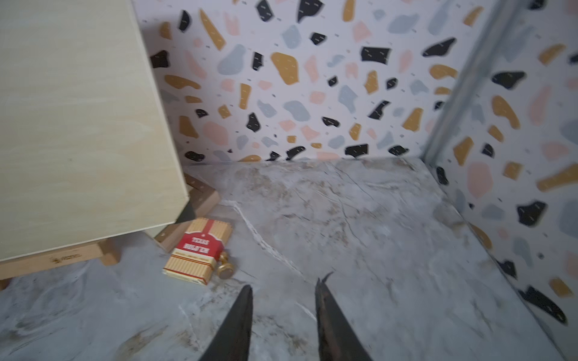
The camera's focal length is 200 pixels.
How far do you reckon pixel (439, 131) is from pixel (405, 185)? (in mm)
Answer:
~144 millimetres
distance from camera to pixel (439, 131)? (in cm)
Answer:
~44 centimetres
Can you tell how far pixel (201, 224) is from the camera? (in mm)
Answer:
~341 millimetres
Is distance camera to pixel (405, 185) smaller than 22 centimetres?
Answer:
no
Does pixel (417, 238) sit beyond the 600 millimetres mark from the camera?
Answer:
no
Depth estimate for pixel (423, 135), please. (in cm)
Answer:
~47 centimetres
